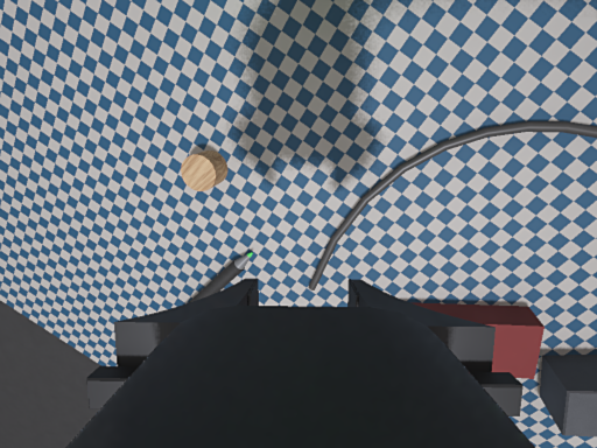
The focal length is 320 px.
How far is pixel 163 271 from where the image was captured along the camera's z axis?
313 millimetres

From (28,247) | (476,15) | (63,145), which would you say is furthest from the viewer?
(28,247)

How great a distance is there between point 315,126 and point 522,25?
5.46 inches

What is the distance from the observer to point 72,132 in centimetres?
27.8

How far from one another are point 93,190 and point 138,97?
101mm

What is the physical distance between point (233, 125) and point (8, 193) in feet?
0.818

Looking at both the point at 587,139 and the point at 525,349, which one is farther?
the point at 525,349

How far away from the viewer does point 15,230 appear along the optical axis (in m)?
0.332

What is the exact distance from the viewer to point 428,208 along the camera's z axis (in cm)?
24.2

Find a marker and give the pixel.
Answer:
(223,278)

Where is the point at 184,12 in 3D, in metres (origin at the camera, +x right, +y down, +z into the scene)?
(-0.080, -0.150, 0.227)

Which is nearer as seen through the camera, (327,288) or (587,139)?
(587,139)

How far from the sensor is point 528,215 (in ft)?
0.754

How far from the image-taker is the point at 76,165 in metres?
0.289

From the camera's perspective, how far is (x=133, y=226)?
30.1 cm

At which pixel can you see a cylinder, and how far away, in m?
(204, 170), 0.241 m

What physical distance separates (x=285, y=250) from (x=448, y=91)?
0.170 metres

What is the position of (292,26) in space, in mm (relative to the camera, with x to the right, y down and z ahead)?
(-4, -134, 217)

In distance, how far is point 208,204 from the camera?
0.277 m
